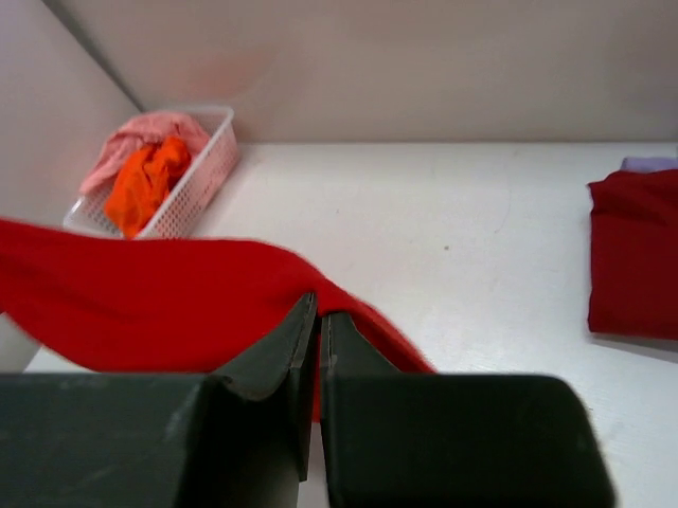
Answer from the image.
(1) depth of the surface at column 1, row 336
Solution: About 73.0cm.
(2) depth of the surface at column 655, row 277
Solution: About 43.6cm.
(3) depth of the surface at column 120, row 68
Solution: About 83.7cm.
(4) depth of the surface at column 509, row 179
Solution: About 62.7cm.
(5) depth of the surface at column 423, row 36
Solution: About 56.5cm.
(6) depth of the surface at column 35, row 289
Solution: About 19.6cm.
